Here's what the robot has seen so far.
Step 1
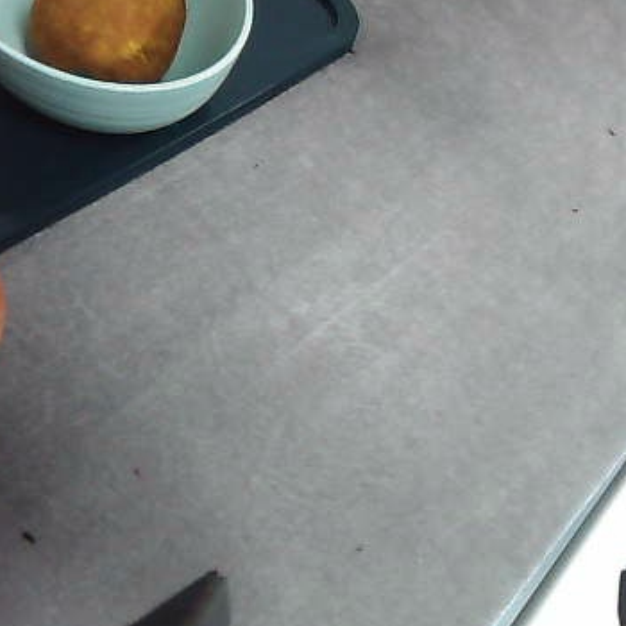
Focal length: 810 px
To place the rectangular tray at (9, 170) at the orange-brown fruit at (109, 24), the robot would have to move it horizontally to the right in the image.
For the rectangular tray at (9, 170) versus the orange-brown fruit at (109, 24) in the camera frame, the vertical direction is down.
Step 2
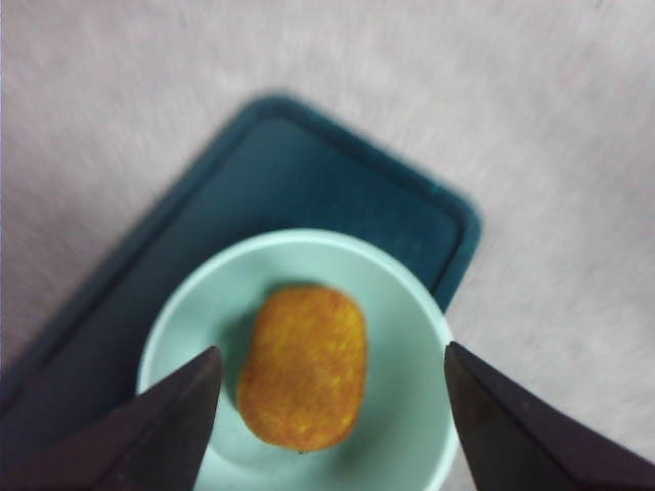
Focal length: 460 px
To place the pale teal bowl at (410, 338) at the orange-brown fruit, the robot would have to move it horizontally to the left in the image.
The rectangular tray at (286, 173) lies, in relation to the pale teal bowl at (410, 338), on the left side of it in the image.
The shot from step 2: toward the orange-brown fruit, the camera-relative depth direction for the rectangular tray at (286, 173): closer
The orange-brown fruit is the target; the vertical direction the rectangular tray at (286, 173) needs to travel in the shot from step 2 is down.
